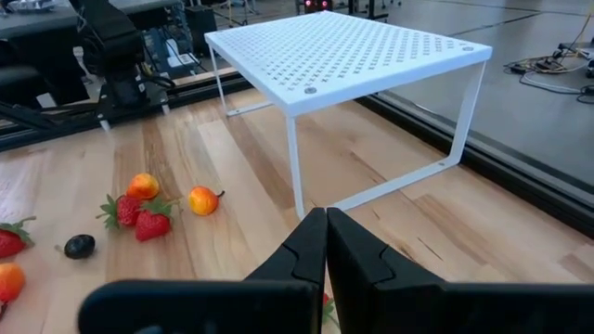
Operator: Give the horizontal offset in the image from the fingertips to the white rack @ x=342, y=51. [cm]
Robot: right: 3.6 cm
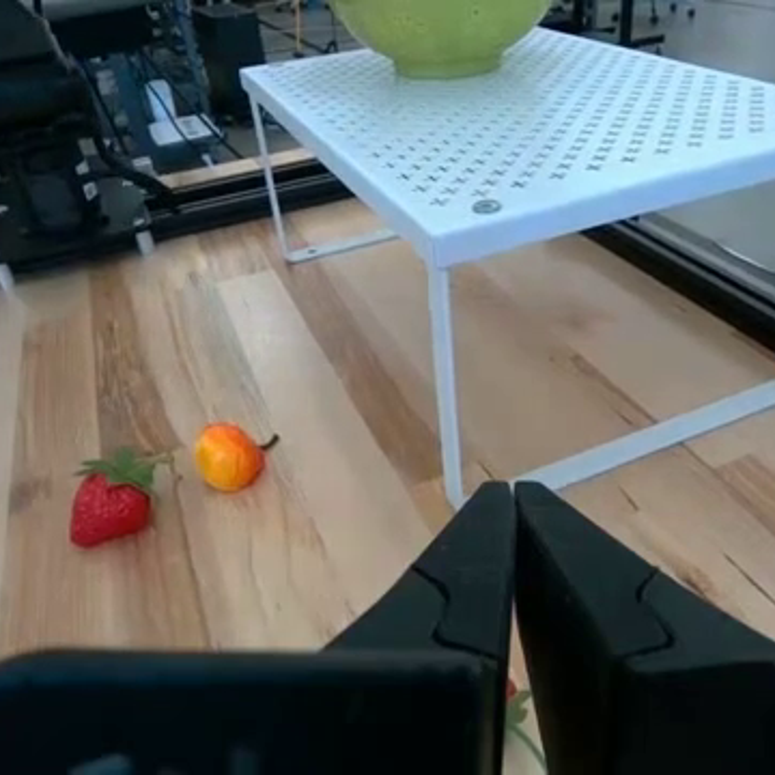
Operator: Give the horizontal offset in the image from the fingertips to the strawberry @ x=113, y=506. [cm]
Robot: left: 15.8 cm
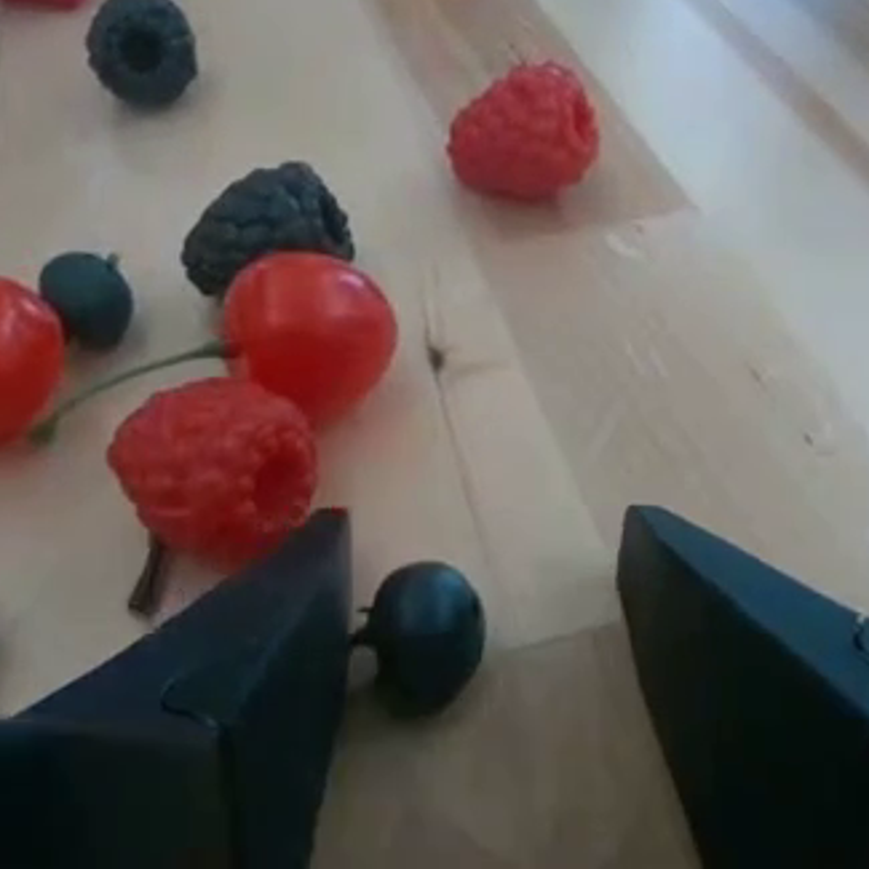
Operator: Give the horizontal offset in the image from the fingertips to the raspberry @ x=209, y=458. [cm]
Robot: left: 3.5 cm
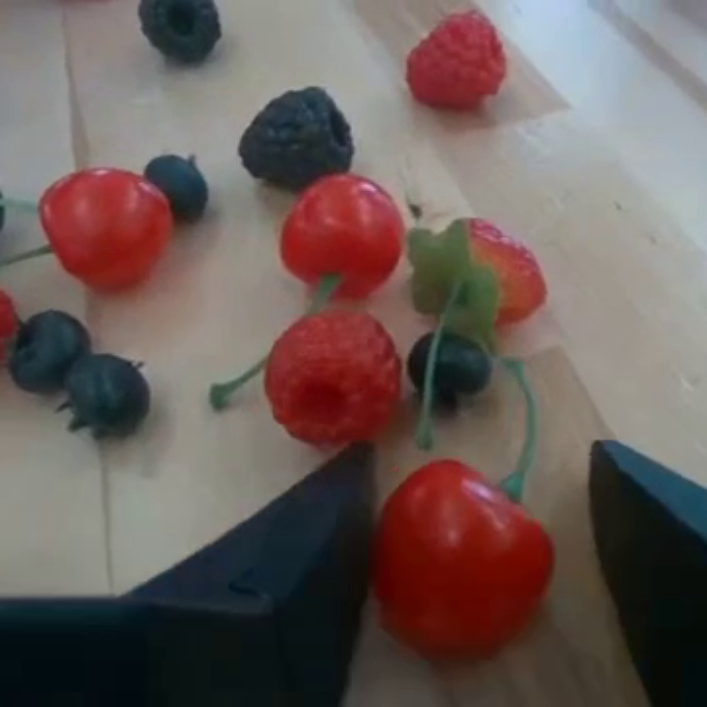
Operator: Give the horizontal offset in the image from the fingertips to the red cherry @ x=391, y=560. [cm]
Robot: left: 1.6 cm
